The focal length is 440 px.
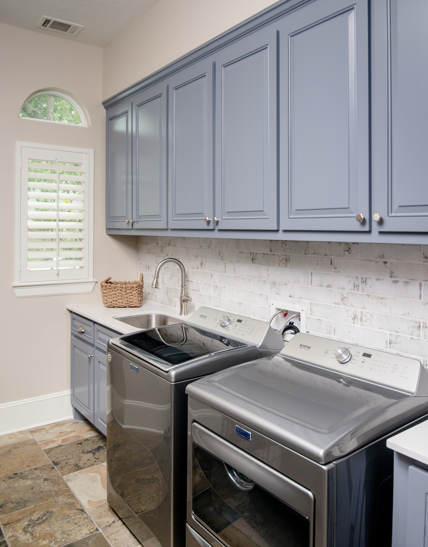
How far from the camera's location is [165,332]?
2.29 metres

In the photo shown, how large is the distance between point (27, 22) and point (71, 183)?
109 centimetres

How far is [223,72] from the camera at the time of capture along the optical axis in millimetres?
2098

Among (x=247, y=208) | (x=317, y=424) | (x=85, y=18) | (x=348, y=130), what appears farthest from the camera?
(x=85, y=18)

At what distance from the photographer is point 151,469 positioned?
1893mm

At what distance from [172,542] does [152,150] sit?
210cm

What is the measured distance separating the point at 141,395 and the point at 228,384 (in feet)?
1.80

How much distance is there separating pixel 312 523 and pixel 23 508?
5.94 ft

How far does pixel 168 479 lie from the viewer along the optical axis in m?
1.77

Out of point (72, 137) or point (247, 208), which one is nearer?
point (247, 208)

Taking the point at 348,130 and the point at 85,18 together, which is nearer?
the point at 348,130

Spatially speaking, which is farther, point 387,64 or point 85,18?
point 85,18

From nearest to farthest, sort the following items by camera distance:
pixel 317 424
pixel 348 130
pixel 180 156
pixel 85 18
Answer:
pixel 317 424
pixel 348 130
pixel 180 156
pixel 85 18

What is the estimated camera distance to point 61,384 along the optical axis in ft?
11.2

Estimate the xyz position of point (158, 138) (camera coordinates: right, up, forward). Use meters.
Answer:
(-0.34, 0.82, 2.67)

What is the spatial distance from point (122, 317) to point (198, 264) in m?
0.62

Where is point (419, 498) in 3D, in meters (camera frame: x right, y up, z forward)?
(0.53, -0.58, 1.13)

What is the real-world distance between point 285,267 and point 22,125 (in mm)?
2178

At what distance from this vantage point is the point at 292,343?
1866mm

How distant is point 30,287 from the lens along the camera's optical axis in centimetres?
321

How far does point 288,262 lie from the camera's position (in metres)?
2.21

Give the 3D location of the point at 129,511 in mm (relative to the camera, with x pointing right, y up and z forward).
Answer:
(-402, -1135, 2102)

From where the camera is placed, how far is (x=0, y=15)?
290 centimetres
